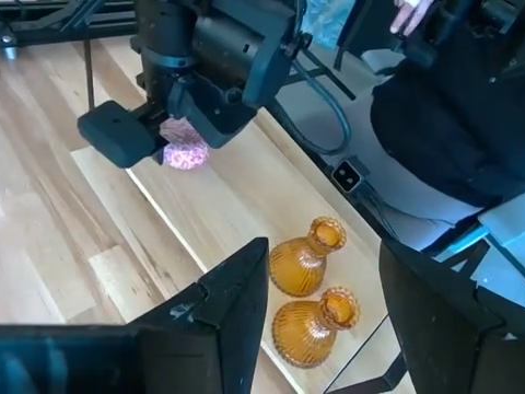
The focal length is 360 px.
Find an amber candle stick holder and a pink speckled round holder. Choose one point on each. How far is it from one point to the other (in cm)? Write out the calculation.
Amber candle stick holder: pixel (310, 322), depth ≈ 34.9 cm
Pink speckled round holder: pixel (186, 152), depth ≈ 40.0 cm
Difference in the image plane ≈ 22.2 cm
Depth difference = 40.0 - 34.9 = 5.1 cm
Total distance = √(difference in the image plane² + depth difference²) = √(22.2² + 5.1²) = 22.8 cm
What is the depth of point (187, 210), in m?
0.412
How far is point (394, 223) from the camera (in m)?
0.578
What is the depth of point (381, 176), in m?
0.590
